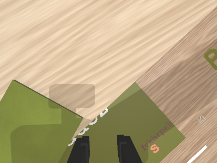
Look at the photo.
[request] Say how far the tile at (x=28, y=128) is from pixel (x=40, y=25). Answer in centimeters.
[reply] 11.2 cm
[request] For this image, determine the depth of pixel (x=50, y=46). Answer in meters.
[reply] 0.181 m
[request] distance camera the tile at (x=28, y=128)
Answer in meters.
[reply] 0.177 m
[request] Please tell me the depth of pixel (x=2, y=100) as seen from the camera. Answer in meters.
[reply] 0.173 m
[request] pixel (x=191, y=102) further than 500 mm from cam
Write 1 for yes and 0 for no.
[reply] 0
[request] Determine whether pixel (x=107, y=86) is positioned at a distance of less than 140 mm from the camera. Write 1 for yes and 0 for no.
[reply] 0
